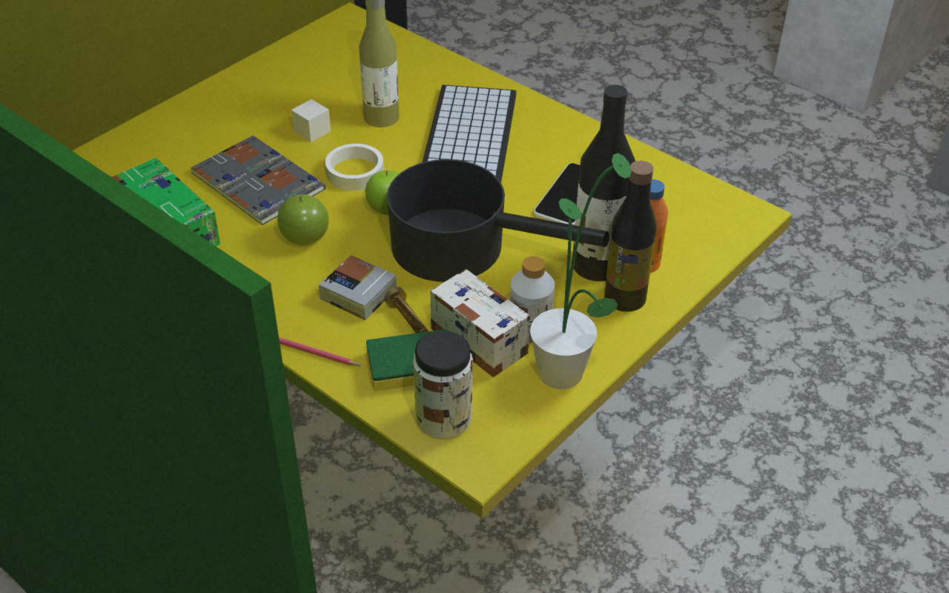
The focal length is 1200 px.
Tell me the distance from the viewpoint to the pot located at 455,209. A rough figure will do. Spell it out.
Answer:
one hundred eighty-four centimetres
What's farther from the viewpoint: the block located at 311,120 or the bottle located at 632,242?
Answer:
the block
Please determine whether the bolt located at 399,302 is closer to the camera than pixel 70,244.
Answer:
no
